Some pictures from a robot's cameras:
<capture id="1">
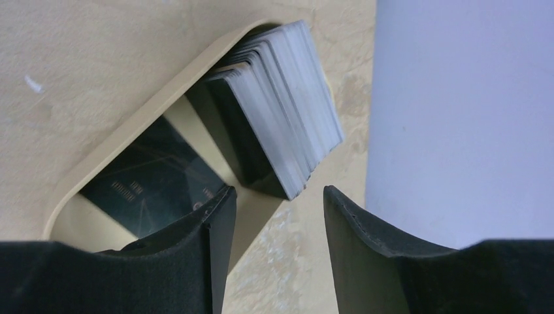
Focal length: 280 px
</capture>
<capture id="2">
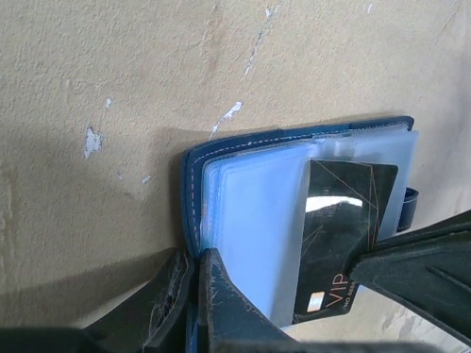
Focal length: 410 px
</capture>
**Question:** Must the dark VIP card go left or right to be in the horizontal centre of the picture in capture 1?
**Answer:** right

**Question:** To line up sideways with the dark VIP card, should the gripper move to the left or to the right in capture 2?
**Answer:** right

